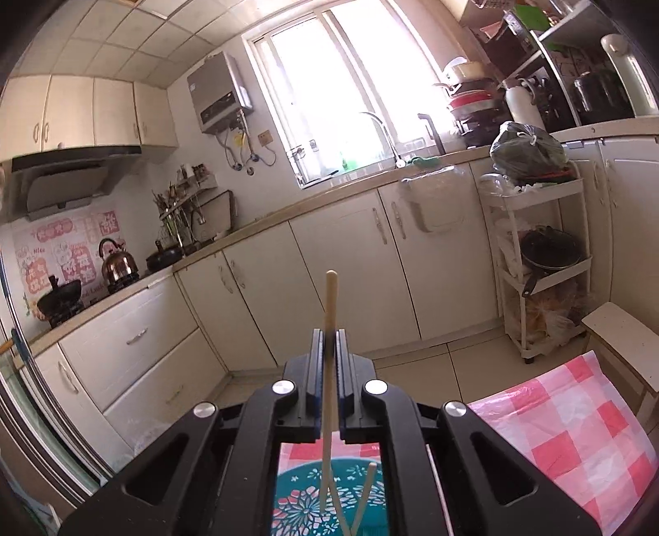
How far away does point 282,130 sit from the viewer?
1400 mm

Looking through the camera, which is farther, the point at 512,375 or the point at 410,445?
the point at 512,375

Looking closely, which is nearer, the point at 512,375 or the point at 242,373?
the point at 512,375

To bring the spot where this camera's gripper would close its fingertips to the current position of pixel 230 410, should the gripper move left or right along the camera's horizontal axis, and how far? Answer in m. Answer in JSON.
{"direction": "left", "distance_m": 0.035}

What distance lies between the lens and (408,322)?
103.7 cm

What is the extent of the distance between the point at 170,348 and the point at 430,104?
200.8 cm

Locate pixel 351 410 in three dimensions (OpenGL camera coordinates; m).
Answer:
(0.007, -0.042, -0.072)

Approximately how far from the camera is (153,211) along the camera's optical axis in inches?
63.30

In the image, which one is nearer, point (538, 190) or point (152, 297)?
point (538, 190)

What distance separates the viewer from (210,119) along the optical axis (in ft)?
4.162

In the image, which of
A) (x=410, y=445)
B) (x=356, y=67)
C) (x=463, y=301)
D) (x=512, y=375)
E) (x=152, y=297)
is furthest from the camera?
(x=356, y=67)

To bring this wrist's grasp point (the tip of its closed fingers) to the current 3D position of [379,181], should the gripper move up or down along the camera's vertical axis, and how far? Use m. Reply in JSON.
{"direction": "up", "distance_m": 0.384}

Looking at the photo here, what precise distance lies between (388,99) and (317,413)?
167.5 cm

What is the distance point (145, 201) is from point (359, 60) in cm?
188.9

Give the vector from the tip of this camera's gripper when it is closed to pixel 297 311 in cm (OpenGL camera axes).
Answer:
(-14.8, -12.2, -100.7)

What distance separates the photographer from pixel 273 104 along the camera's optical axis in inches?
53.37

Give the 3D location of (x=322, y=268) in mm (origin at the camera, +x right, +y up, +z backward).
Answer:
(-29, 33, -1037)

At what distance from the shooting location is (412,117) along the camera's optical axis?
49.46 inches

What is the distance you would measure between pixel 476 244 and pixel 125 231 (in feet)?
7.002

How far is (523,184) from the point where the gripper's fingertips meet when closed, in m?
0.792

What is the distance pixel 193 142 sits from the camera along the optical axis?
1.492 metres

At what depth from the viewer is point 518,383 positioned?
25.72 inches

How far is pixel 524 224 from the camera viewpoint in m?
0.728

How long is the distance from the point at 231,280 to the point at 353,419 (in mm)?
1186

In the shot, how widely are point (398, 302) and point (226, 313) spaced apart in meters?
0.853

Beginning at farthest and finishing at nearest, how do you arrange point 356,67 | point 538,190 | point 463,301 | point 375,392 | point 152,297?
point 356,67 → point 152,297 → point 463,301 → point 538,190 → point 375,392

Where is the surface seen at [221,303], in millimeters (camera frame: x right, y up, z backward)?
(-554, -138, -1216)
